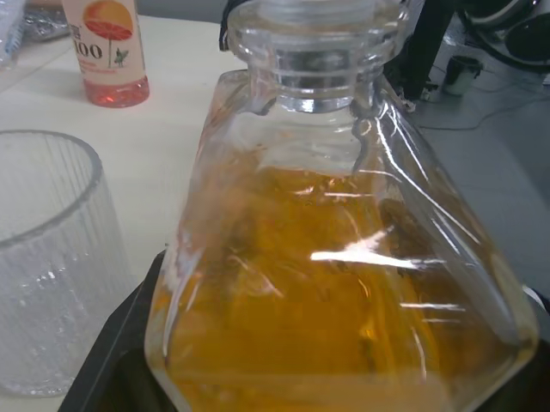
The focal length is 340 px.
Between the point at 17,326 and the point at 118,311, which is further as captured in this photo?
the point at 17,326

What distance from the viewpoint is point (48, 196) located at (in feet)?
0.467

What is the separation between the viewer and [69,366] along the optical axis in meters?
0.133

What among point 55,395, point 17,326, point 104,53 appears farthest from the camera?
point 104,53

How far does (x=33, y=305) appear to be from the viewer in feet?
0.351

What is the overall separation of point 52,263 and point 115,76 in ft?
0.891

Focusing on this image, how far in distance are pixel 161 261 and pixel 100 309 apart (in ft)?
0.256

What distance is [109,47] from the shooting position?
0.997ft

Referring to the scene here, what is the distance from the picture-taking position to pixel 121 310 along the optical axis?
0.065 metres

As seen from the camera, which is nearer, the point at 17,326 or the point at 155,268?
the point at 155,268

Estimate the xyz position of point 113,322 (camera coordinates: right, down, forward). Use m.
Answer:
(-0.030, 0.022, 0.062)

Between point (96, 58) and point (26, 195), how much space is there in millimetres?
221

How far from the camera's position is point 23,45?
1.388 ft

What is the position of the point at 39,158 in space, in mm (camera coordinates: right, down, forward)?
(-94, -19, 134)

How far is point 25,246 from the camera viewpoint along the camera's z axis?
0.307ft

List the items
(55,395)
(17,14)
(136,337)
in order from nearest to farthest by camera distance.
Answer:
(136,337), (55,395), (17,14)

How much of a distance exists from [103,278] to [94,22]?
0.868 ft

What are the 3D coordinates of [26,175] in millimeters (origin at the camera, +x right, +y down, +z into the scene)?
(-100, -12, 135)

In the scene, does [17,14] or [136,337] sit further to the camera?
[17,14]

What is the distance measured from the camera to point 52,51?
0.422 m

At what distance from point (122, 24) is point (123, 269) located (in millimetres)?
260

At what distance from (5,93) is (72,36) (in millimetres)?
100

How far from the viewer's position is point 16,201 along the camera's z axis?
0.137 meters
